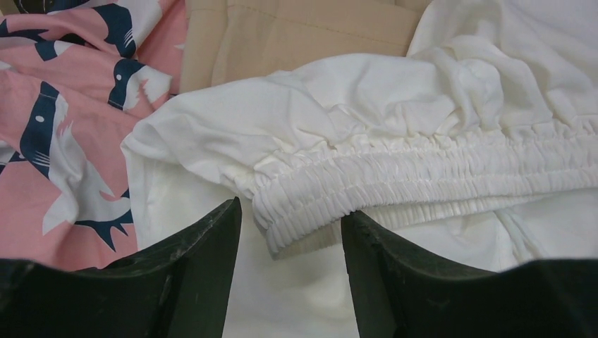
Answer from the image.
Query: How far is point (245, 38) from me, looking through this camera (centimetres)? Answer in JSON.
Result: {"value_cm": 19.7}
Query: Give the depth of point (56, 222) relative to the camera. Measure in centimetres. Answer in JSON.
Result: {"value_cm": 19.7}
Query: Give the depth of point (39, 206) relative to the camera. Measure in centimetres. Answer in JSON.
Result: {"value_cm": 19.5}
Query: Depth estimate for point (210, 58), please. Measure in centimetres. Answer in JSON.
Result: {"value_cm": 20.7}
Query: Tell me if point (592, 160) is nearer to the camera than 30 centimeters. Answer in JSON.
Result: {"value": true}
